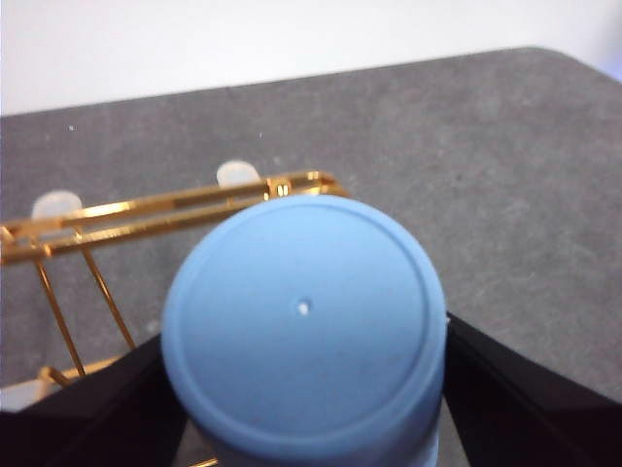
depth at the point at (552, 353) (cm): 32.1
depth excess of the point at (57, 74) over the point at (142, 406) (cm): 42.9
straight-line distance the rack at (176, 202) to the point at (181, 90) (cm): 47.1
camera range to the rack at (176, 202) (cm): 17.6
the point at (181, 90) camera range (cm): 59.3
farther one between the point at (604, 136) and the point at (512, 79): point at (512, 79)
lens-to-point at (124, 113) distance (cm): 55.8
